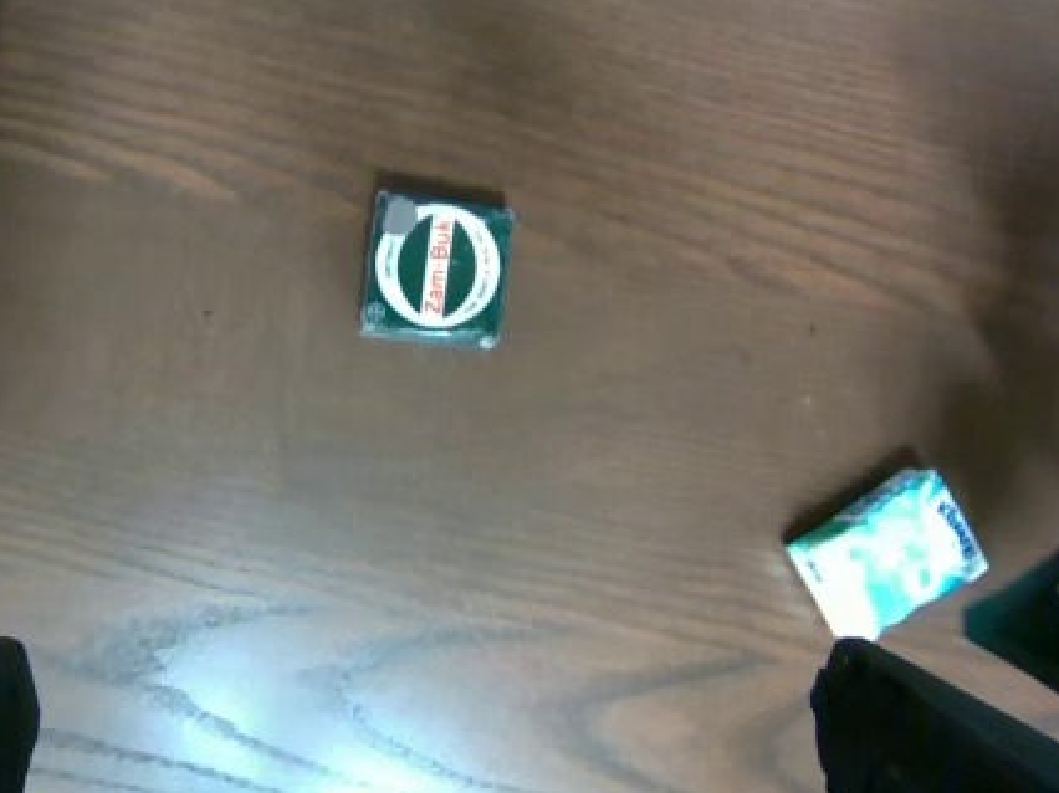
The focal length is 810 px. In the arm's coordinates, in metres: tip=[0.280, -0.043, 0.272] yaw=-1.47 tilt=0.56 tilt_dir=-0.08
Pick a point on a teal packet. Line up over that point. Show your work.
Teal packet: at (891, 558)
Going straight down, the gripper lands at: (348, 532)
Offset right in the image ≈ 0.244 m
Offset up in the image ≈ -0.008 m
Image right, in the arm's axes = (cos(yaw), sin(yaw)) = (cos(-1.47), sin(-1.47)) = (0.101, -0.995)
Image up, in the arm's axes = (-sin(yaw), cos(yaw)) = (0.995, 0.101)
Move = offset right × image right + offset up × image up = 0.244 × (0.101, -0.995) + (-0.008) × (0.995, 0.101) = (0.017, -0.244) m
Goal = tip + move = (0.280, -0.043) + (0.017, -0.244) = (0.297, -0.287) m
Distance to move = √(0.017² + (-0.244)²) = 0.245 m
Lined up before moving (within 0.02 m)? 0.245 ≥ 0.02, so no
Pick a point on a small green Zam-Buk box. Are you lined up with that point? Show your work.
Small green Zam-Buk box: at (443, 239)
Going straight down, the gripper lands at: (348, 532)
Offset right in the image ≈ 0.038 m
Offset up in the image ≈ 0.132 m
Image right, in the arm's axes = (cos(yaw), sin(yaw)) = (cos(-1.47), sin(-1.47)) = (0.101, -0.995)
Image up, in the arm's axes = (-sin(yaw), cos(yaw)) = (0.995, 0.101)
Move = offset right × image right + offset up × image up = 0.038 × (0.101, -0.995) + 0.132 × (0.995, 0.101) = (0.135, -0.024) m
Goal = tip + move = (0.280, -0.043) + (0.135, -0.024) = (0.415, -0.067) m
Distance to move = √(0.135² + (-0.024)²) = 0.137 m
Lined up (within 0.02 m)? 0.137 ≥ 0.02, so no
